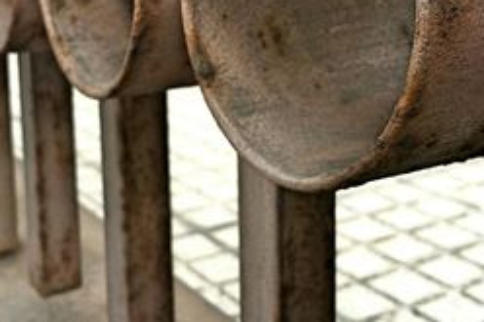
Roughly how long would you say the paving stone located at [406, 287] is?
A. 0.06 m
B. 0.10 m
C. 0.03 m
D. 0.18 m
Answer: B
